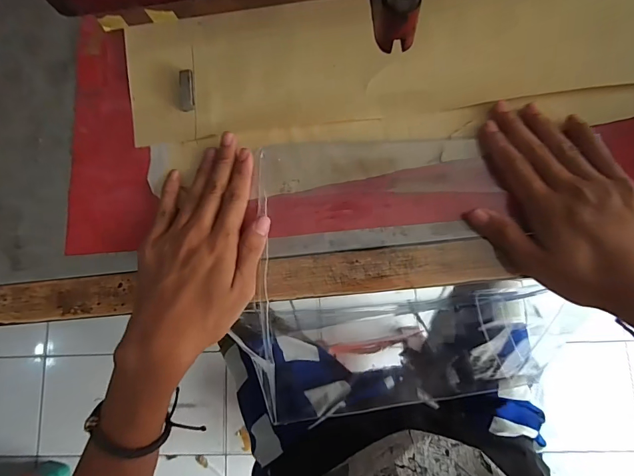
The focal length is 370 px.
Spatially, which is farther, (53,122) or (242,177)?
(53,122)

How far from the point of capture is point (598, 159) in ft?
0.91

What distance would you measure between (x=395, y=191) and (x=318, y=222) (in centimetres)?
6.8

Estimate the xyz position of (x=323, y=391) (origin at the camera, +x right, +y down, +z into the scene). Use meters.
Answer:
(0.010, 0.216, 0.521)

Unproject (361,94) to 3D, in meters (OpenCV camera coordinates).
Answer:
(0.038, -0.124, 0.320)

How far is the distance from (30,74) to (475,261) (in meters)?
0.43

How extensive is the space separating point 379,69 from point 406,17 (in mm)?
91

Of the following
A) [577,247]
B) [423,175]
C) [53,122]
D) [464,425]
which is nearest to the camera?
[577,247]

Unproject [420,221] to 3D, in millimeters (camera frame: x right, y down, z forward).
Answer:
(84, -14, 301)

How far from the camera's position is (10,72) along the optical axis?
34.8 centimetres

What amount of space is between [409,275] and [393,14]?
0.18 metres

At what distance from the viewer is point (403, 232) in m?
0.30

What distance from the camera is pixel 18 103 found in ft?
1.12

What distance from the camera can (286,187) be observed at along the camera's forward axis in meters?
0.31

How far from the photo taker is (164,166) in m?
0.32

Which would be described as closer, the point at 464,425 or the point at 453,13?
the point at 453,13

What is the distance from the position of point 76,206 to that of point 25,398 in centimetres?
128.2

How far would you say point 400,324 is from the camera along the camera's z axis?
115.5 cm

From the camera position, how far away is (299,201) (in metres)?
0.31

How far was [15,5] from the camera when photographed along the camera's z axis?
1.186 ft

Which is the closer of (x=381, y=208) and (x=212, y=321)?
(x=212, y=321)

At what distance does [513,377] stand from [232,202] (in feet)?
1.43

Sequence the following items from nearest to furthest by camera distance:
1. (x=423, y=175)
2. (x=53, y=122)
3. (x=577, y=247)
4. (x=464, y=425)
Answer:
(x=577, y=247) < (x=423, y=175) < (x=53, y=122) < (x=464, y=425)
